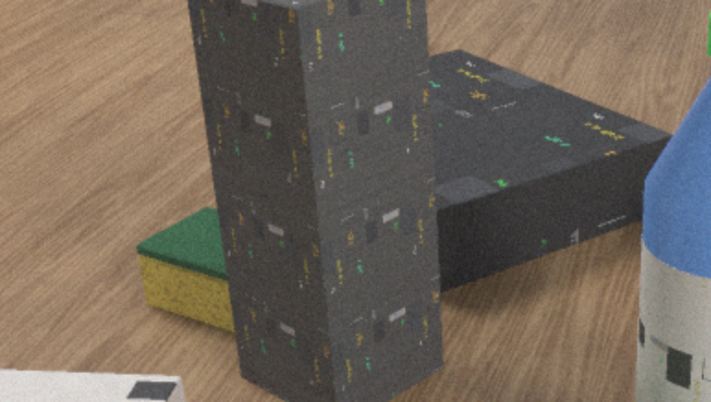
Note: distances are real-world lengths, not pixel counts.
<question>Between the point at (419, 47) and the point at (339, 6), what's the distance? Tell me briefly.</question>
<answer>roughly 2.0 in</answer>
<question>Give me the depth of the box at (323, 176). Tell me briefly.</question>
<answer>20.0 in.</answer>
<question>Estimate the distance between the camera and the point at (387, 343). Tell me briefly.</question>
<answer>Looks like 22.2 in.</answer>
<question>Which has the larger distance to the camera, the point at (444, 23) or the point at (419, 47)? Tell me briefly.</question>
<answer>My answer is the point at (444, 23).</answer>
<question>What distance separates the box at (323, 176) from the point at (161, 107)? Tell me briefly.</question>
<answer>I get 19.9 in.</answer>
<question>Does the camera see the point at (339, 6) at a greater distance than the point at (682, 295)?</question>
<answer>Yes.</answer>
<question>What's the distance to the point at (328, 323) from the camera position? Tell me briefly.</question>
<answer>About 20.9 in.</answer>
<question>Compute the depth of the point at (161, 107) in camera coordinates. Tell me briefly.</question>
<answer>38.9 in from the camera.</answer>
